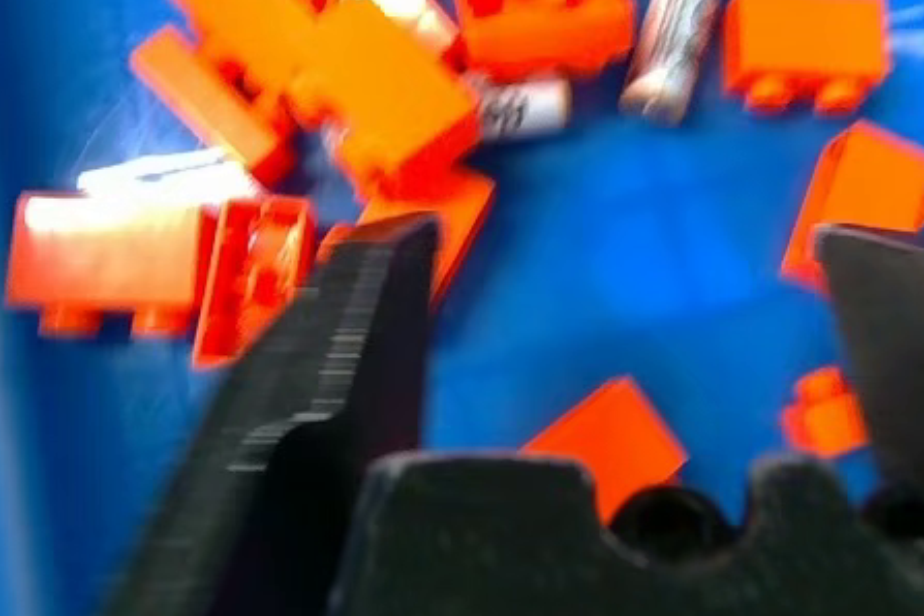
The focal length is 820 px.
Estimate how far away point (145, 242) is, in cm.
13.3
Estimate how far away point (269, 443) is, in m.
0.063
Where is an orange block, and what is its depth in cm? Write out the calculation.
Pixel: (801, 40)
Edges: (727, 43), (890, 53)
Size in the image = √((890 − 727)² + (53 − 43)²) = 163 px
Actual size ≈ 3.3 cm
Depth = focal length × actual size ÷ size in the image = 820 × 3.3 ÷ 163 = 16.6 cm
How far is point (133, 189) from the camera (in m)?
0.148
